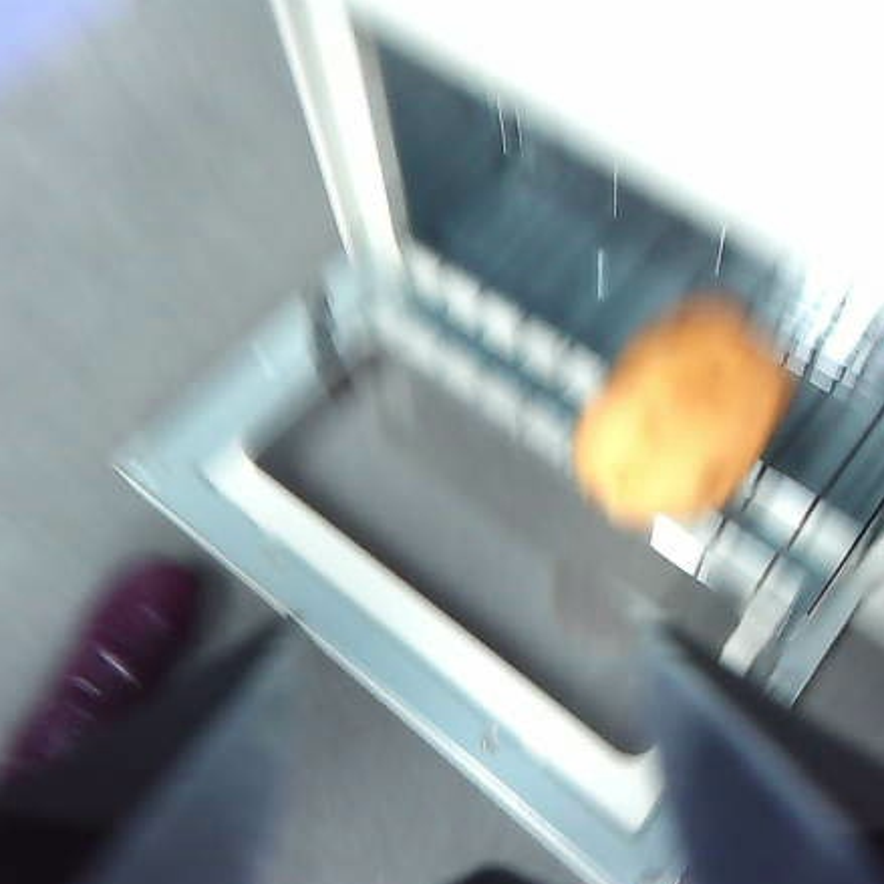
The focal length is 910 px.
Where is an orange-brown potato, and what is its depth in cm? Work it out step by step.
Pixel: (693, 401)
Edges: (612, 369), (751, 462)
Size in the image = sqrt((751 - 612)^2 + (462 - 369)^2) = 167 px
Real size: about 6.2 cm
Distance = focal length * real size / size in the image = 910 * 6.2 / 167 = 33.8 cm
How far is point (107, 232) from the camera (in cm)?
54.4
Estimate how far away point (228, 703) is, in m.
0.098
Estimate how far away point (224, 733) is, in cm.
9.4
